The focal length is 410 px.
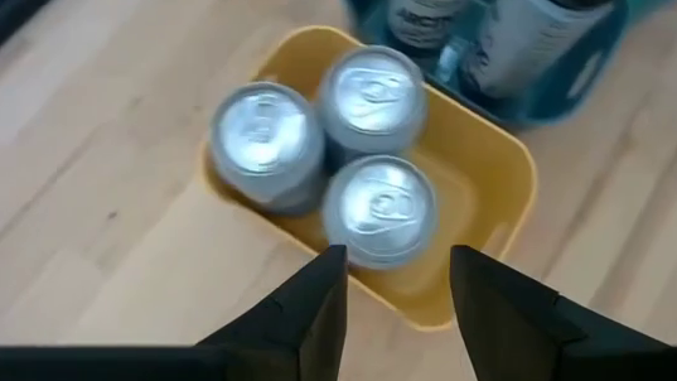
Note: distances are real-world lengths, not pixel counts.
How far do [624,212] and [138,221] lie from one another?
41.3 cm

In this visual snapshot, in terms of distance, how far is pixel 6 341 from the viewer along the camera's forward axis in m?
0.317

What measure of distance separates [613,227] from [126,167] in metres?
0.417

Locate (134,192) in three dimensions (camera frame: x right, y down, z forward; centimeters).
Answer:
(-16.6, 0.2, 34.1)

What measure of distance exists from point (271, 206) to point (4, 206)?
23.2 cm

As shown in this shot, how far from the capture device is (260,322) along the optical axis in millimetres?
66

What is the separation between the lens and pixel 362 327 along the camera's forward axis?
0.321 metres

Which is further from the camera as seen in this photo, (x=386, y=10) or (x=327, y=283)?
(x=386, y=10)

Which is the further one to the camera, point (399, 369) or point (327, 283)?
point (399, 369)

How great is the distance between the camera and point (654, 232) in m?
0.338

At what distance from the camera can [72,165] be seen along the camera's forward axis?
1.132 ft

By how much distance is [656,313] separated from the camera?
0.324 meters

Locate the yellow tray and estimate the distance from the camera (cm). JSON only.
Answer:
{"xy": [509, 181], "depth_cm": 29.3}

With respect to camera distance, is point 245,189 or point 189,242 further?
point 189,242

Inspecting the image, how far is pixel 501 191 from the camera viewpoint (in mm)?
307

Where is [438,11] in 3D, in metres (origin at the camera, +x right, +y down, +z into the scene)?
(0.068, -0.121, 0.274)

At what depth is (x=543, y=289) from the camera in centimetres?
7.5

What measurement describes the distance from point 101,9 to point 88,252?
8.45 inches
